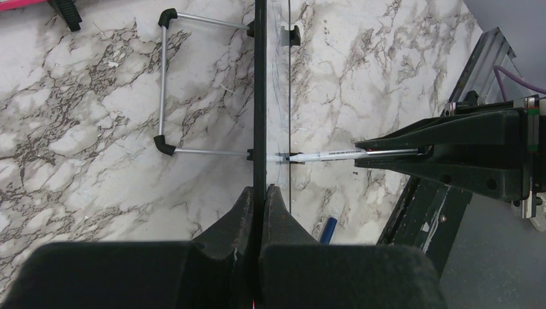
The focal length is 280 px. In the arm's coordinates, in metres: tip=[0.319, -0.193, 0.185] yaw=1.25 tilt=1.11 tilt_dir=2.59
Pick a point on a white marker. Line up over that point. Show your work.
White marker: pixel (351, 154)
Going straight down, the gripper lands at: (201, 201)
Offset right in the image ≈ 0.118 m
Offset up in the image ≈ 0.042 m
Image right, in the arm's axes = (cos(yaw), sin(yaw)) = (cos(1.25), sin(1.25)) = (0.315, 0.949)
Image up, in the arm's axes = (-sin(yaw), cos(yaw)) = (-0.949, 0.315)
Move = offset right × image right + offset up × image up = 0.118 × (0.315, 0.949) + 0.042 × (-0.949, 0.315) = (-0.003, 0.125) m
New position = tip + move = (0.319, -0.193) + (-0.003, 0.125) = (0.316, -0.068) m
Distance to move = √((-0.003)² + 0.125²) = 0.125 m
Lined up already (within 0.02 m)? 0.125 ≥ 0.02, so no
